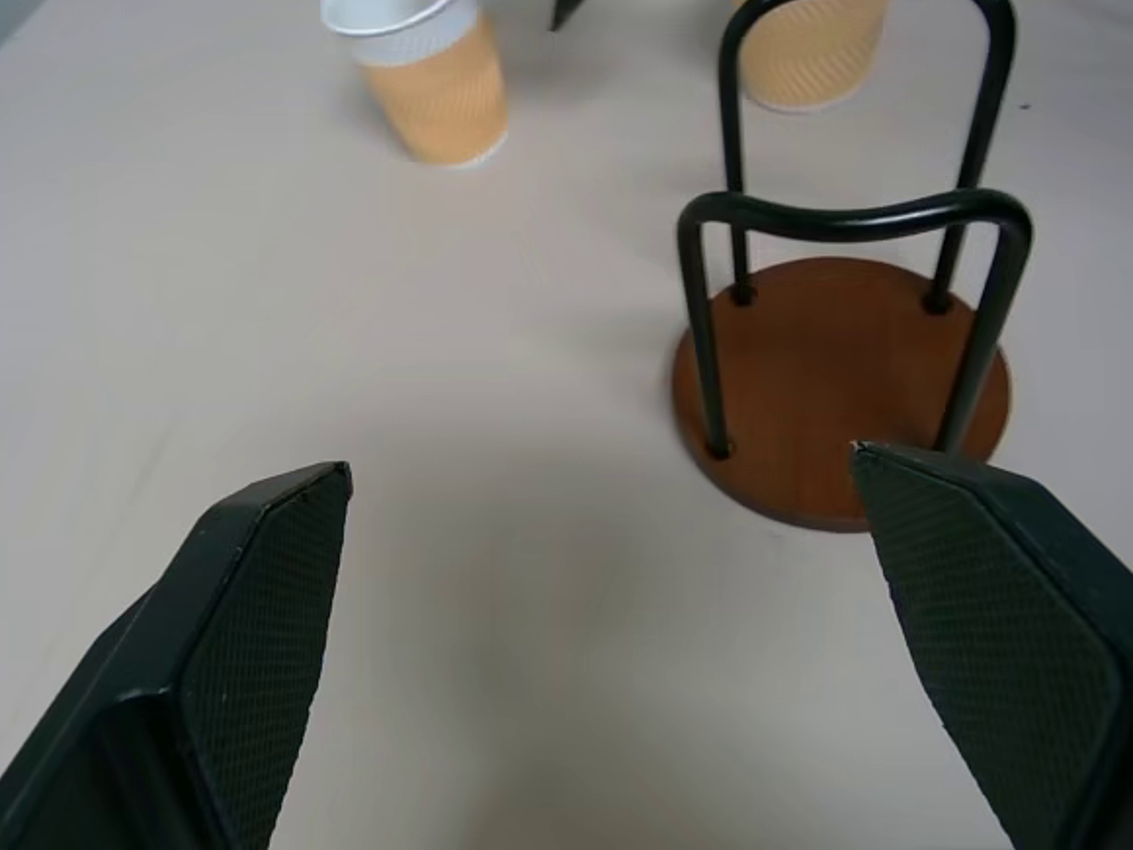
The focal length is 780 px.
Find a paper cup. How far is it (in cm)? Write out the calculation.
Position in the image: (440, 67)
Edges: (364, 71), (493, 37)
Apparent size = sqrt((493 - 364)^2 + (71 - 37)^2) = 133 px
Real size ≈ 5.8 cm
Depth = focal length * real size / apparent size = 780 * 5.8 / 133 = 34.0 cm
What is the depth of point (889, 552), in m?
0.10
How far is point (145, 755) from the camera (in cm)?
5.9
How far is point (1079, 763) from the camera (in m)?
0.06
